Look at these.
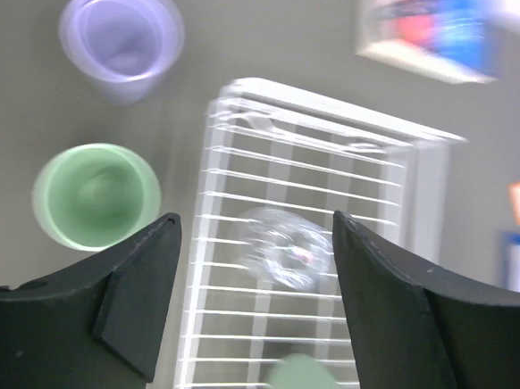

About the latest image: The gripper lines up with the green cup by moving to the left.
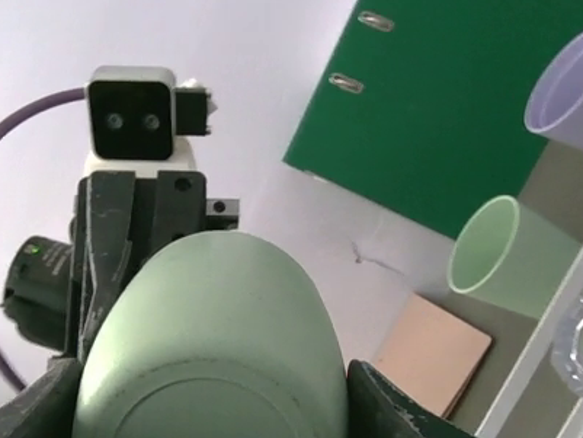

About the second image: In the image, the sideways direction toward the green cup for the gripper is right.
